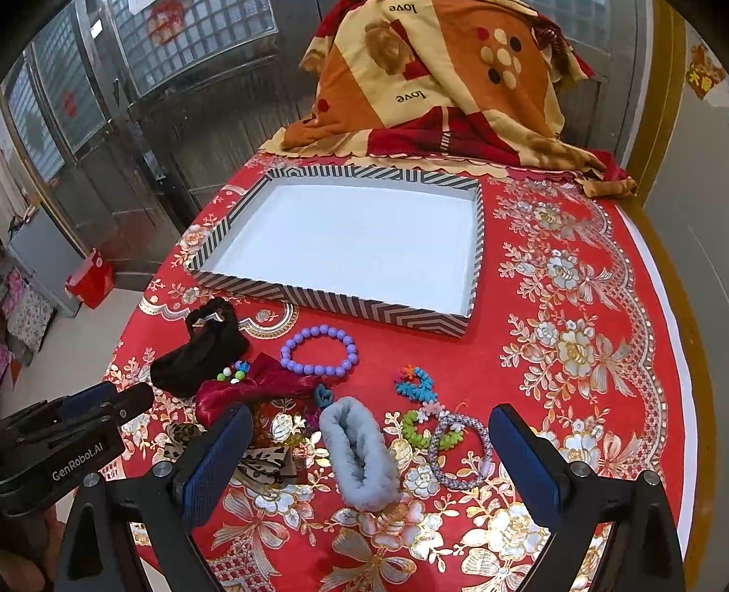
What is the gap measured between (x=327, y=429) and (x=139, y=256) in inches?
74.65

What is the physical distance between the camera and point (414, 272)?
0.31 m

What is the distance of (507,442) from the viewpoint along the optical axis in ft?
0.28

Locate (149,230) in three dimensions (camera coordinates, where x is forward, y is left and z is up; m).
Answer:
(1.187, 1.100, 0.364)

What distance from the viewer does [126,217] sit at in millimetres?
1156

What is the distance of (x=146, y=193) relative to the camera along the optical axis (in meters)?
0.96

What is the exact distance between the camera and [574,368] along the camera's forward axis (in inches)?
8.75

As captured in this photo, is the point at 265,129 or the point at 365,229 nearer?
the point at 365,229

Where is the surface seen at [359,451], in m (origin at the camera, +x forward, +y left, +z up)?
(0.180, 0.004, -0.106)

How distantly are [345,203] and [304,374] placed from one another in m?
0.26

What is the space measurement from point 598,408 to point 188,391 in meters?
0.40

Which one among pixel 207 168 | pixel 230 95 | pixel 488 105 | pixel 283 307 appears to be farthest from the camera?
pixel 207 168

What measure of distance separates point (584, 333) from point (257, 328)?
0.35 meters

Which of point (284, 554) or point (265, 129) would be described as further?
point (265, 129)

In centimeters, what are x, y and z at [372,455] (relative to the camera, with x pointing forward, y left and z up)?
(17.1, -0.5, -10.4)

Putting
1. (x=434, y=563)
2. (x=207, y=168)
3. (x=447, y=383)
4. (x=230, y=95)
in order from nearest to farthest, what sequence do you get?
(x=434, y=563) → (x=447, y=383) → (x=230, y=95) → (x=207, y=168)

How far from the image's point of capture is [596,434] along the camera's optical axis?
180 mm

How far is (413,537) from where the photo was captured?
16.2cm

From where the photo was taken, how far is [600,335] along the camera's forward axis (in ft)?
0.78

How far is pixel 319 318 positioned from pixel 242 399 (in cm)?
11.4

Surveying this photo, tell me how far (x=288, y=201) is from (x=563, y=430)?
45.2cm

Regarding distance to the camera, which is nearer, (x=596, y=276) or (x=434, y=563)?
(x=434, y=563)

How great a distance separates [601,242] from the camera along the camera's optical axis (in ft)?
1.04
